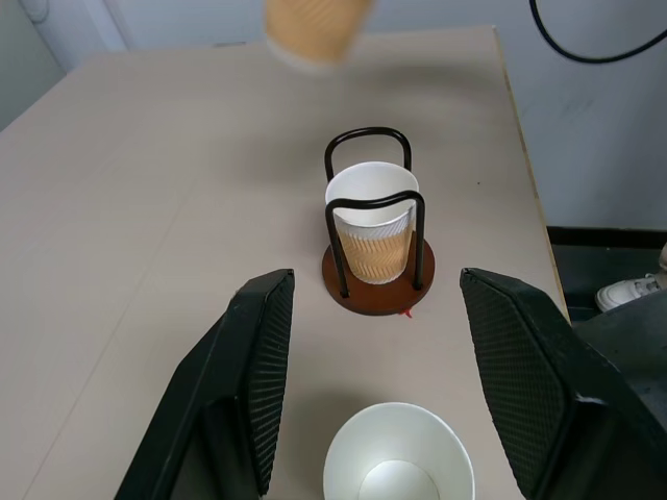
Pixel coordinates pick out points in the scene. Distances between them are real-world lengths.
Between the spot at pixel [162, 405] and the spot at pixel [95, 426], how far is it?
32.0 cm
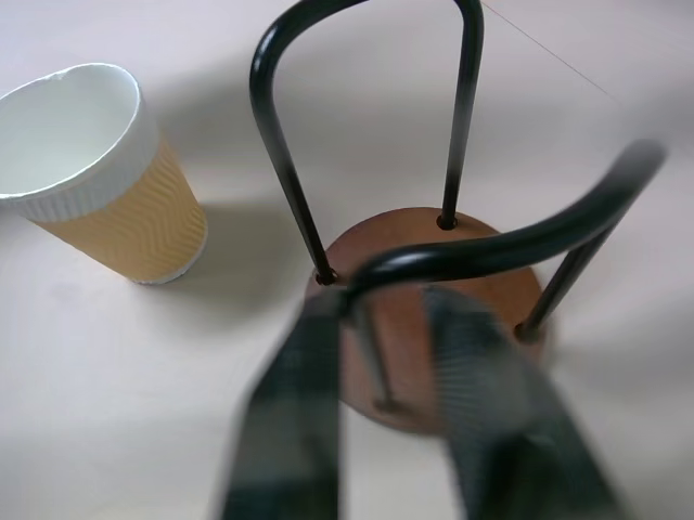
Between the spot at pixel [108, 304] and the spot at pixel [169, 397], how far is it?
6.5 cm
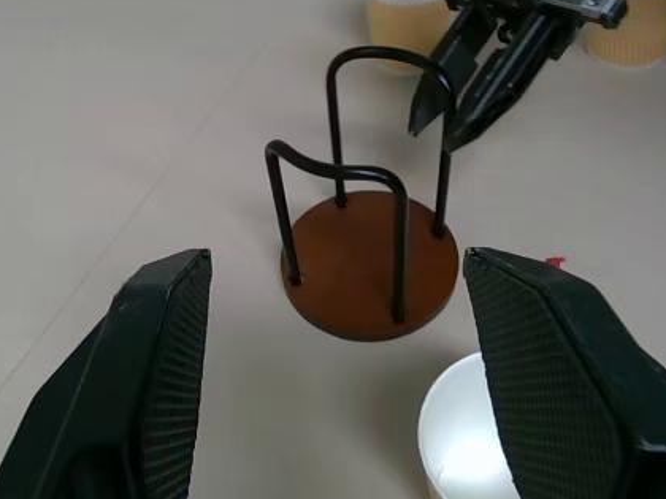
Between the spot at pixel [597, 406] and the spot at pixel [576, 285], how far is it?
1.8 cm
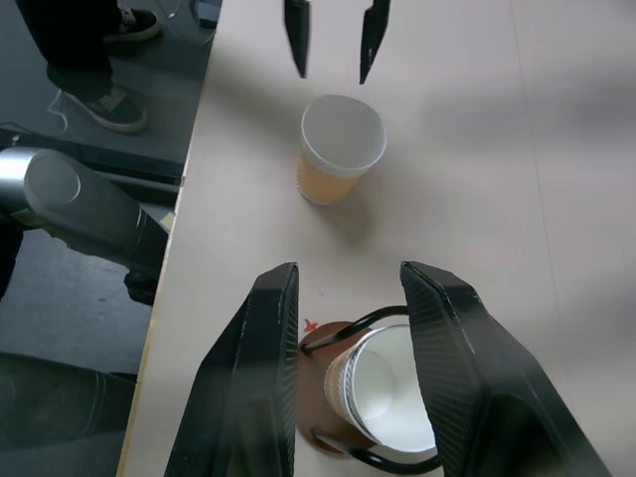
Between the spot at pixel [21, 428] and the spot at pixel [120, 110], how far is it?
94.4 cm
